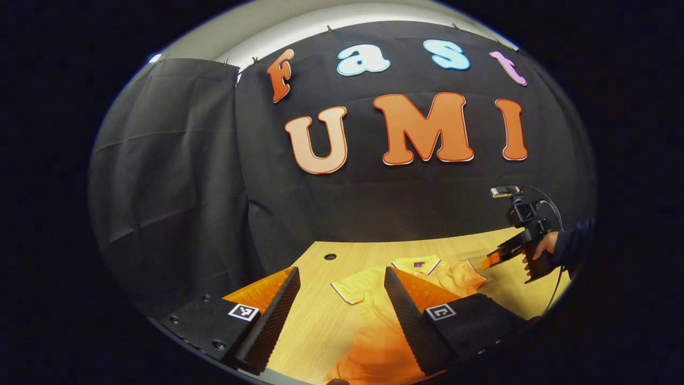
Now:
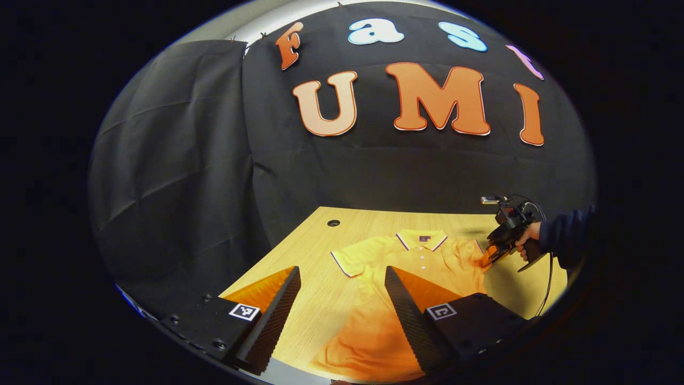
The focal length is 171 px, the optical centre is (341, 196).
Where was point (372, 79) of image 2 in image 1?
[361, 114]
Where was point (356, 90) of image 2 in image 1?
[346, 126]
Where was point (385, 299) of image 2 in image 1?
[386, 320]
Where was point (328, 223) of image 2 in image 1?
[325, 257]
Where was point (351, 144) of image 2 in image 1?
[343, 180]
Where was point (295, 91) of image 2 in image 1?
[287, 127]
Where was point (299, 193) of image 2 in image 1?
[295, 228]
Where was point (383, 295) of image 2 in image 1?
[385, 316]
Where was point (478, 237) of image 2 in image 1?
[471, 257]
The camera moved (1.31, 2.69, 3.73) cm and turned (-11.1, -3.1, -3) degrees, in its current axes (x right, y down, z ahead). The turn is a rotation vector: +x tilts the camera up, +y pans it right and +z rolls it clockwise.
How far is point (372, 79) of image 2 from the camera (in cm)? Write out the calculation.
Same point in image 1: (361, 114)
Lens distortion: too large to triangulate
Depth ≈ 49.8 cm
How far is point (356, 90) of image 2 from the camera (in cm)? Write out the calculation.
Same point in image 1: (346, 126)
Lens distortion: too large to triangulate
Depth ≈ 54.5 cm
